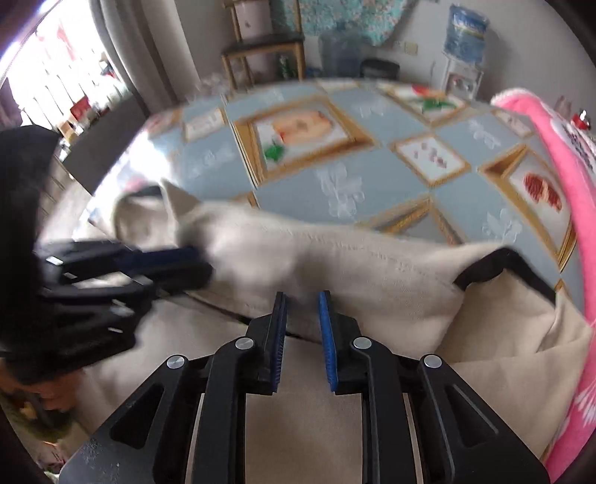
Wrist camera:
Prompt: Which of these is closer to the viewer: the spot at pixel (169, 80) or the spot at pixel (430, 239)? Answer in JSON.
Response: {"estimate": "spot at pixel (430, 239)"}

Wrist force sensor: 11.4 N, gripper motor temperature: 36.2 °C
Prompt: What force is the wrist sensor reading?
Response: 11.4 N

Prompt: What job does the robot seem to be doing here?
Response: It seems to be handling a piece of cloth on a table, perhaps to fold or straighten it.

Prompt: Work out how far the spot at pixel (418, 174) is from the camera's viewpoint. Give it in cm. Round it. Answer in JSON.
Response: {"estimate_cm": 18}

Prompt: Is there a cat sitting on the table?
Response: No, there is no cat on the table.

Prompt: What's the distance to the spot @ (373, 268) from the camera position, in cm? Round it. Answer in JSON.
Response: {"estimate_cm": 11}

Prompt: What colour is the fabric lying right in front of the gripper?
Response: It is a light beige colour.

Prompt: For the spot at pixel (325, 425) and the spot at pixel (386, 359), whose distance to the camera is larger? Answer in JSON.
Response: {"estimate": "spot at pixel (325, 425)"}

